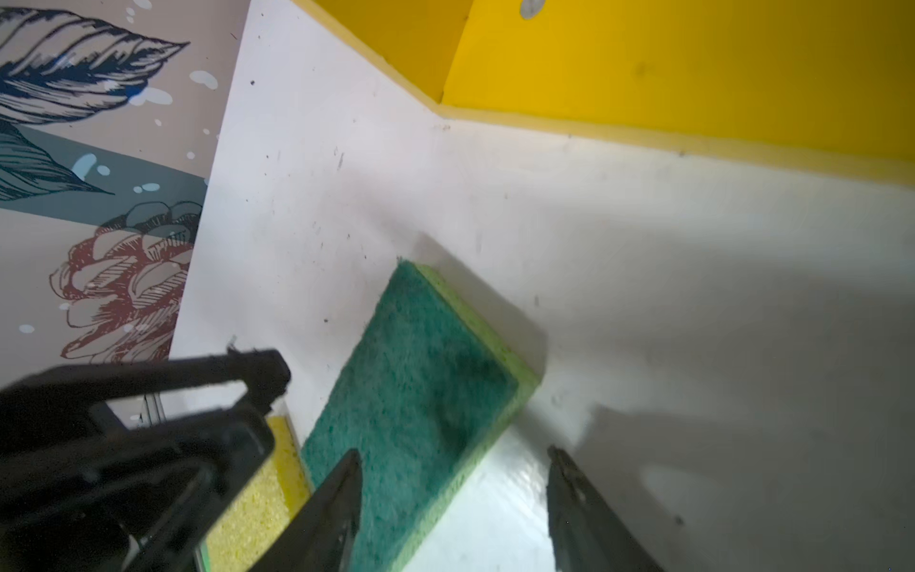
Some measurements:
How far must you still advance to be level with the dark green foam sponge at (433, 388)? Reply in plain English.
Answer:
In the gripper's forward direction, the gap from the tips to the dark green foam sponge at (433, 388) measures 0.026 m.
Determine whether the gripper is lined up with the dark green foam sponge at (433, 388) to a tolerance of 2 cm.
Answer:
yes
